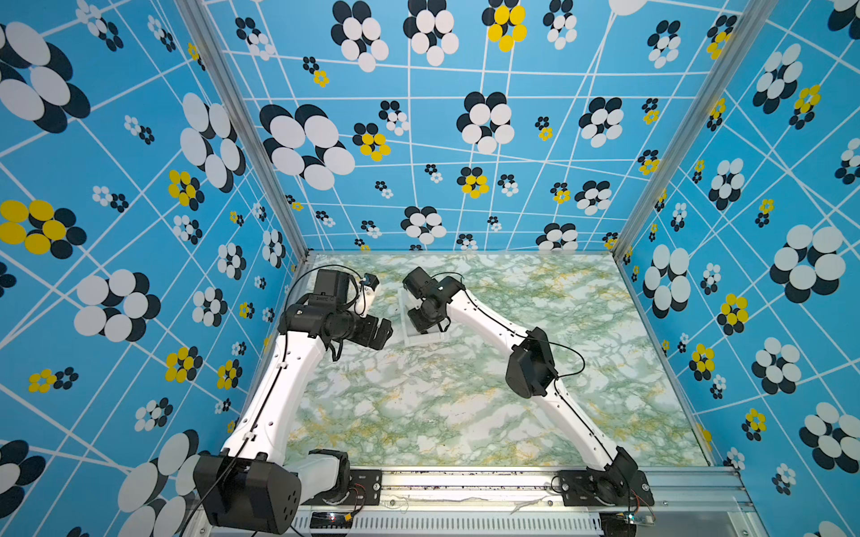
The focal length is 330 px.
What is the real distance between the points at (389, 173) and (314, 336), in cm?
66.4
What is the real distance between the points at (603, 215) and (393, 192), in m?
0.718
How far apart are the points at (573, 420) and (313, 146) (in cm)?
96.2
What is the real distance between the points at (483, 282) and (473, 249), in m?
0.181
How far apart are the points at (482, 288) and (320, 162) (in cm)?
64.3
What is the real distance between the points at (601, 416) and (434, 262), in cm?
70.4
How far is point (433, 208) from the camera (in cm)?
112.8
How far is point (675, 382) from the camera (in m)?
0.955
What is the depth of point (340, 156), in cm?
98.1
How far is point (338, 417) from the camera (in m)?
0.854
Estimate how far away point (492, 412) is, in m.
0.865
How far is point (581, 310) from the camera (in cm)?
106.3
